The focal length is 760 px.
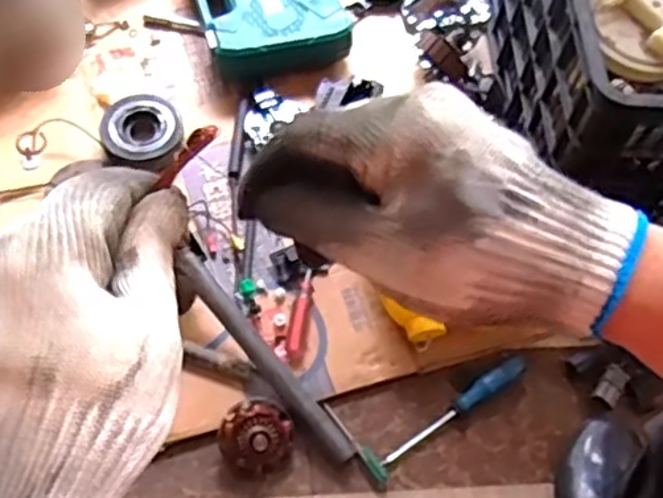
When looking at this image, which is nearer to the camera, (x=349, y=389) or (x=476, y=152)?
(x=476, y=152)

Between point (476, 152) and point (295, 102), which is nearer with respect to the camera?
point (476, 152)

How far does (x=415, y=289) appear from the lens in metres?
0.270

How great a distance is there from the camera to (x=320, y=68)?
104.8 cm

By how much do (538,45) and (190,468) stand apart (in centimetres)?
62.1

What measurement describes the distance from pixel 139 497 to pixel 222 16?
0.622 m

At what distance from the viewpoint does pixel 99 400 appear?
225 millimetres

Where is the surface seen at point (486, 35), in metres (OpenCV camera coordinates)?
(0.226, -0.313, 1.112)

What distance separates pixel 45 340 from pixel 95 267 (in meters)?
0.031

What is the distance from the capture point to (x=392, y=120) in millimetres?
262

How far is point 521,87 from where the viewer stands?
3.185 feet

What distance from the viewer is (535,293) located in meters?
0.263

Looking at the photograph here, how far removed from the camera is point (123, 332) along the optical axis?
0.234 m

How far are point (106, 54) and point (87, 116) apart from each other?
0.123 m

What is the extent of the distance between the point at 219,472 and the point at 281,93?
0.507 m

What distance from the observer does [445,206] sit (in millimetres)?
255

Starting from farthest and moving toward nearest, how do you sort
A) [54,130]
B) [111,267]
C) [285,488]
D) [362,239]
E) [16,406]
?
[54,130] > [285,488] > [362,239] > [111,267] > [16,406]

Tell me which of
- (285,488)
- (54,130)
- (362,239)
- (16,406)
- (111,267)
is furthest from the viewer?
(54,130)

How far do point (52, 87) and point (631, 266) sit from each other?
940mm

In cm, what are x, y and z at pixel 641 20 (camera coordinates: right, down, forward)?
(32.0, -23.7, 79.5)

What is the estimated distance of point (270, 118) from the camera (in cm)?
99.9

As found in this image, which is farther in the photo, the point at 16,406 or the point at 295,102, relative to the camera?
the point at 295,102

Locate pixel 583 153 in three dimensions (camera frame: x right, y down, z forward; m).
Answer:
(0.257, -0.098, 0.786)
